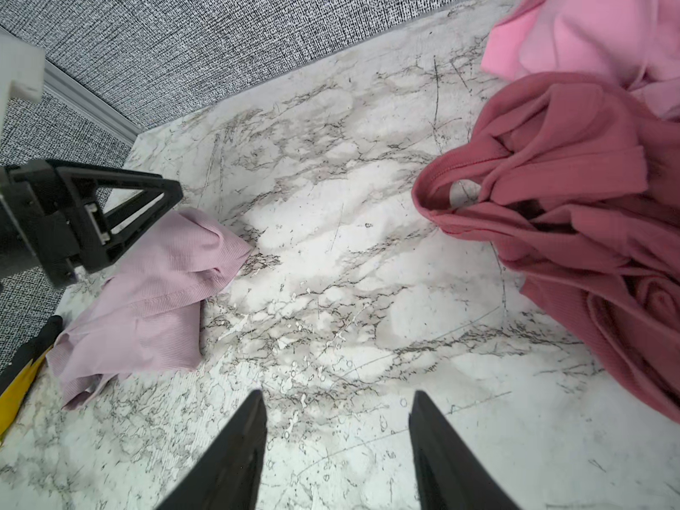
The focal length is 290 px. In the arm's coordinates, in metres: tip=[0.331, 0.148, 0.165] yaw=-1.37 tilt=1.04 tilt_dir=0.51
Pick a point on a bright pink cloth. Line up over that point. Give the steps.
Bright pink cloth: pixel (678, 50)
Where the gripper would land: (430, 408)
Offset right in the image ~ 0.168 m
Offset up in the image ~ 0.150 m
Image right, in the arm's axes = (cos(yaw), sin(yaw)) = (cos(-1.37), sin(-1.37)) = (0.199, -0.980)
Image up, in the arm's axes = (-sin(yaw), cos(yaw)) = (0.980, 0.199)
Move = offset right * image right + offset up * image up = 0.168 * (0.199, -0.980) + 0.150 * (0.980, 0.199) = (0.180, -0.135) m
Target = tip + move = (0.331, 0.148) + (0.180, -0.135) = (0.511, 0.013) m
Length of the move = sqrt(0.180**2 + (-0.135)**2) = 0.225 m
Lined up already (within 0.02 m)? 0.225 >= 0.02, so no
